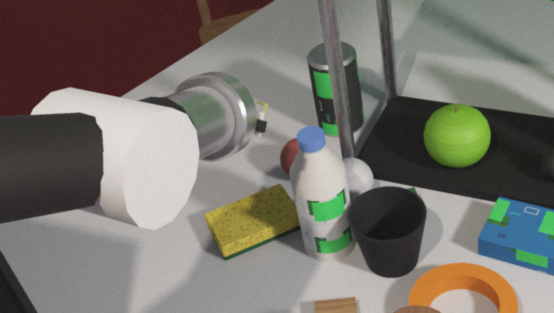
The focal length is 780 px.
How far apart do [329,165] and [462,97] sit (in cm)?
35.2

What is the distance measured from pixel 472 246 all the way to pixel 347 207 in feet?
0.51

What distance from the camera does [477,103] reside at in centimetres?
109.8

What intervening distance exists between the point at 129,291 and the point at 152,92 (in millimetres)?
414

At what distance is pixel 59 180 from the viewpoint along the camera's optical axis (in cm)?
49.0

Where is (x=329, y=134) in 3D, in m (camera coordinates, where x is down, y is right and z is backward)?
(-0.031, 0.074, -1.093)

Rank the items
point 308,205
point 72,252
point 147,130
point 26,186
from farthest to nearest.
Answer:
point 72,252 → point 308,205 → point 147,130 → point 26,186

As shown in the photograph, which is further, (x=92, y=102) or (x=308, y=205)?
(x=308, y=205)

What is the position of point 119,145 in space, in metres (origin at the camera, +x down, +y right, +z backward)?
(-0.008, -0.105, -0.518)

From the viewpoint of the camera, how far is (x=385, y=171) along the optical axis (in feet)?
3.30

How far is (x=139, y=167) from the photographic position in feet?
1.72

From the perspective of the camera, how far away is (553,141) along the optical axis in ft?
3.26

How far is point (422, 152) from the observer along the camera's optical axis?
3.344 ft

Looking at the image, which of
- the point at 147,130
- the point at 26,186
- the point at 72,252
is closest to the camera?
the point at 26,186

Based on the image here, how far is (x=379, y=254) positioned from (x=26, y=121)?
0.47 meters

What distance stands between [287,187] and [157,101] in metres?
0.45

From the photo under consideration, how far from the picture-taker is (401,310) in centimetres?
70.5

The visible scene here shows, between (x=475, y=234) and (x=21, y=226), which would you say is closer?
(x=475, y=234)

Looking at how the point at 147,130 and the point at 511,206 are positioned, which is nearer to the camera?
the point at 147,130

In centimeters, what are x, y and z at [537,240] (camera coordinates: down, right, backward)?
(9.3, 28.7, -85.7)

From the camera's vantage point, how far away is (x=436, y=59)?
1.19 meters

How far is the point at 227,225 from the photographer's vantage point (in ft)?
3.16

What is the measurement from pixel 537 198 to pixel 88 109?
23.13 inches
